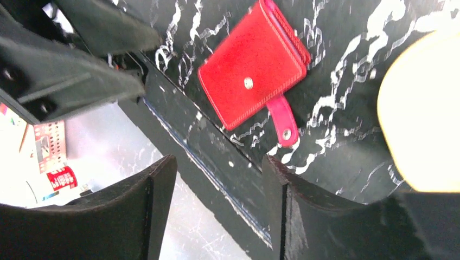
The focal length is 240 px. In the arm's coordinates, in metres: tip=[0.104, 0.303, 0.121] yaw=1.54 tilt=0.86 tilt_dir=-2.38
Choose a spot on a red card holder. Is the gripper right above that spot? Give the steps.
Red card holder: pixel (254, 67)
Going straight down, the gripper lands at: (284, 127)
Error right in the image ≈ -0.029 m
Error up in the image ≈ 0.053 m
Image right, in the arm's axes = (cos(yaw), sin(yaw)) = (cos(1.54), sin(1.54)) = (0.031, 1.000)
Image up, in the arm's axes = (-sin(yaw), cos(yaw)) = (-1.000, 0.031)
Move = error right × image right + error up × image up = -0.029 × (0.031, 1.000) + 0.053 × (-1.000, 0.031) = (-0.054, -0.027) m
Target = tip + move = (0.104, 0.303) + (-0.054, -0.027) = (0.050, 0.276) m
Length of the move = √((-0.054)² + (-0.027)²) = 0.060 m
Lined up (within 0.02 m)? 0.060 ≥ 0.02, so no
